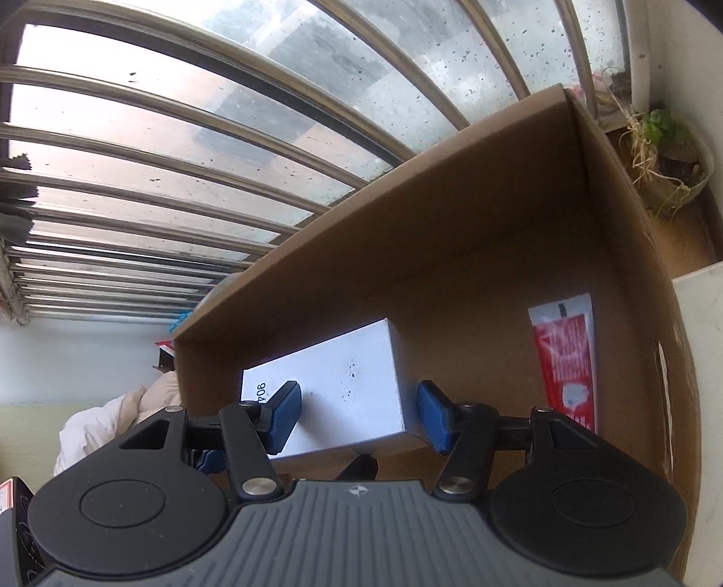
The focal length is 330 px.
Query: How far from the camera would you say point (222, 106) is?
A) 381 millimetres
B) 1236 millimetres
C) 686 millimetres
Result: A) 381 millimetres
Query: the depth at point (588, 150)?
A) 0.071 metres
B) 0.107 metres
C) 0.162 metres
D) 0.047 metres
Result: B) 0.107 metres
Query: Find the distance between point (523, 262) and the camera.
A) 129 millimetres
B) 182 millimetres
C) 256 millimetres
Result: B) 182 millimetres
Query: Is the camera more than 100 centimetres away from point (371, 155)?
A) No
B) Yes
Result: A) No
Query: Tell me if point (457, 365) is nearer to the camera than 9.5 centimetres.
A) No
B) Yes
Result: A) No
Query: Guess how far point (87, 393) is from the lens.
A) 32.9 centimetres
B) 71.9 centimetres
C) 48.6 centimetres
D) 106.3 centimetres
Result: D) 106.3 centimetres
